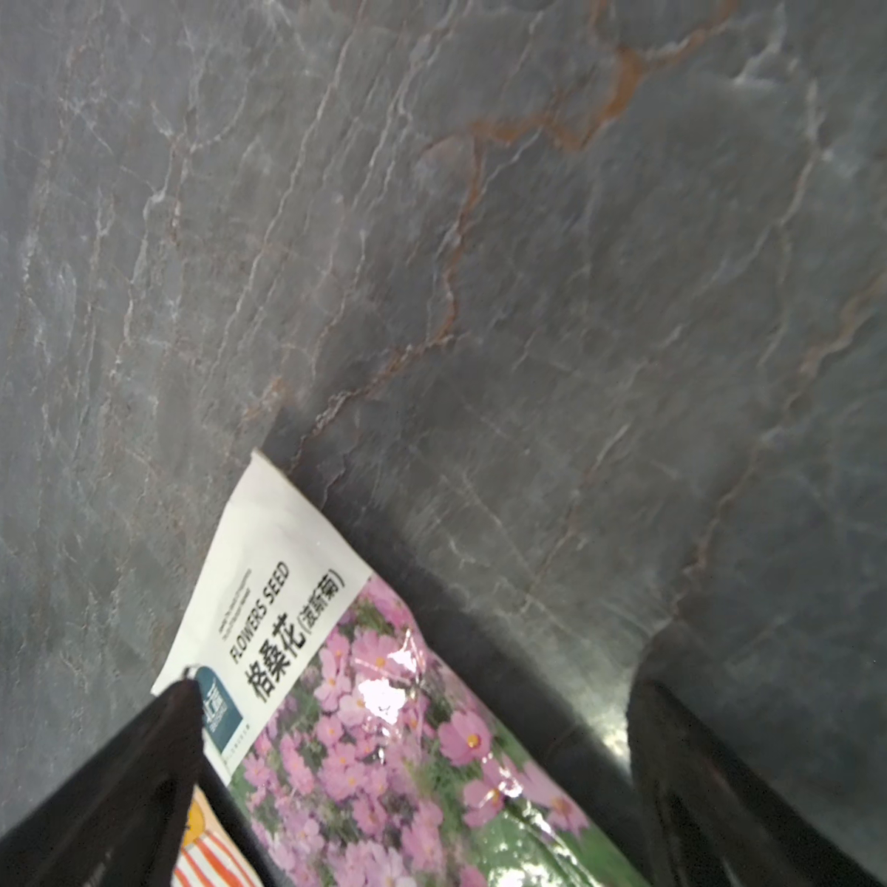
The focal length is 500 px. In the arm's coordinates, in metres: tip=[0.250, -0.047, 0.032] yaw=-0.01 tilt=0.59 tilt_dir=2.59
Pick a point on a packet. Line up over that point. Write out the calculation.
Packet: at (378, 777)
Spot straight below the gripper: (461, 651)
Offset right in the image ~ -0.018 m
Offset up in the image ~ -0.032 m
Image right, in the arm's axes = (cos(yaw), sin(yaw)) = (cos(-0.01), sin(-0.01)) = (1.000, -0.010)
Image up, in the arm's axes = (-sin(yaw), cos(yaw)) = (0.010, 1.000)
Move = offset right * image right + offset up * image up = -0.018 * (1.000, -0.010) + (-0.032) * (0.010, 1.000) = (-0.018, -0.032) m
Target = tip + move = (0.250, -0.047) + (-0.018, -0.032) = (0.232, -0.079) m
Distance to move = sqrt((-0.018)**2 + (-0.032)**2) = 0.037 m
Lined up to begin with (within 0.02 m)? 0.037 >= 0.02, so no
